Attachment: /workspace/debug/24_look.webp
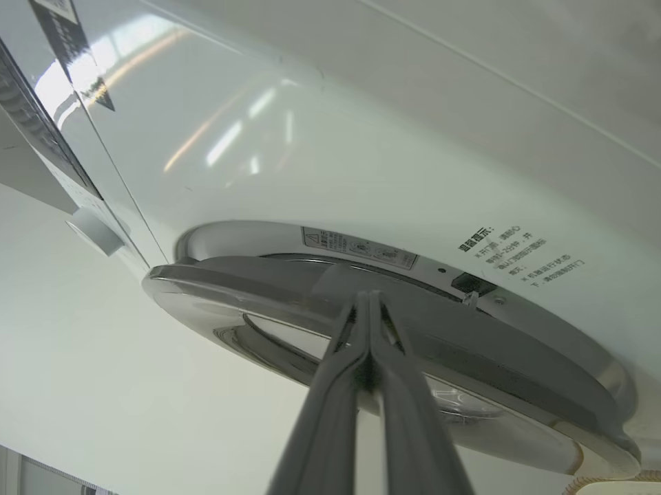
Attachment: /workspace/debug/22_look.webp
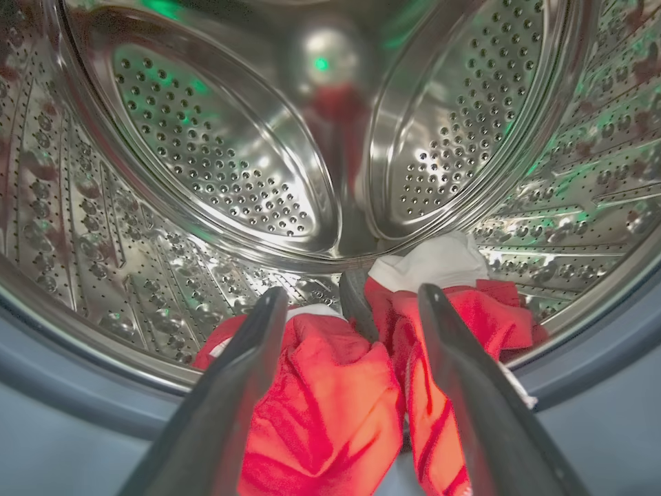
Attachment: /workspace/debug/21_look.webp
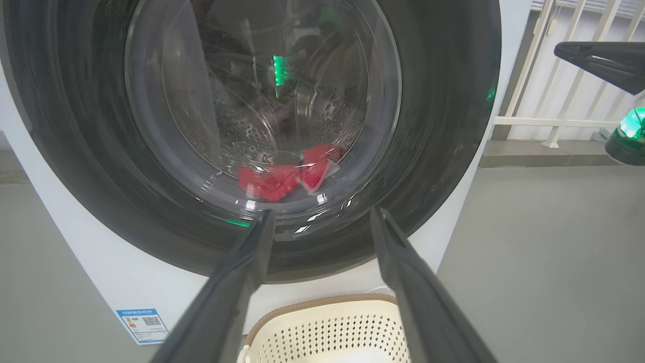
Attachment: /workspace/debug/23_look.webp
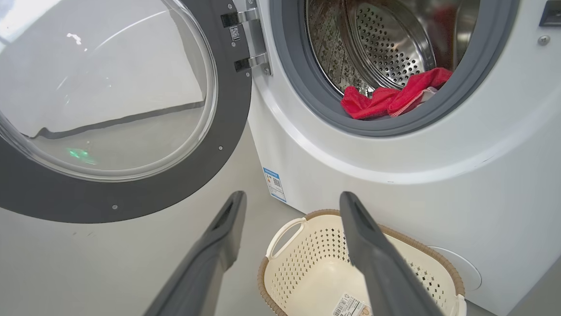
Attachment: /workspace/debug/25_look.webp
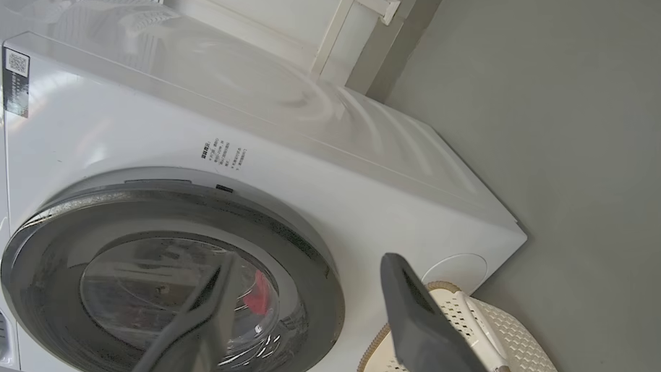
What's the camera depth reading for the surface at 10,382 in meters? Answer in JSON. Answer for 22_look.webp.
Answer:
{"result_m": 0.148}
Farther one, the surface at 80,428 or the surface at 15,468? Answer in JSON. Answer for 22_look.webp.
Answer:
{"result": "surface at 80,428"}
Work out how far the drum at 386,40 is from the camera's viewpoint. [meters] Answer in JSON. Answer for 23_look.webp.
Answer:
{"result_m": 0.572}
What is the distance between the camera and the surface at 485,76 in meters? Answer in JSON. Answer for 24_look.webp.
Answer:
{"result_m": 0.094}
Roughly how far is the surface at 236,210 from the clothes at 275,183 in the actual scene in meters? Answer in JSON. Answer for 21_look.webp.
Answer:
{"result_m": 0.069}
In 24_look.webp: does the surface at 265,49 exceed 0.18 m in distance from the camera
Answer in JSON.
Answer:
{"result": false}
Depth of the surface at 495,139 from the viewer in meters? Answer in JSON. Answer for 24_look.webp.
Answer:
{"result_m": 0.091}
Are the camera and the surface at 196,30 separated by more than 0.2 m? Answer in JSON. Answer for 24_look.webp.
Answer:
{"result": false}
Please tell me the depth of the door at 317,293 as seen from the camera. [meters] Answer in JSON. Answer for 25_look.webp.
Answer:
{"result_m": 0.468}
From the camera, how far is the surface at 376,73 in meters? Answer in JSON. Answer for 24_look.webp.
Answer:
{"result_m": 0.091}
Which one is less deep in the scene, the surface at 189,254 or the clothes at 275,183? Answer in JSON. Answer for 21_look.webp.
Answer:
{"result": "surface at 189,254"}
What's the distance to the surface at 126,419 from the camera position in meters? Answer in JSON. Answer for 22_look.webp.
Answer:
{"result_m": 0.174}
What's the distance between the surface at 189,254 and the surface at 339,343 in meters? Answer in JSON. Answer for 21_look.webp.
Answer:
{"result_m": 0.324}
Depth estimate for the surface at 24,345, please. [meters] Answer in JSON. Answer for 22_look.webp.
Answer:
{"result_m": 0.159}
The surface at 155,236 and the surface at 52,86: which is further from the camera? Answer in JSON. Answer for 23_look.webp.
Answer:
{"result": "surface at 155,236"}
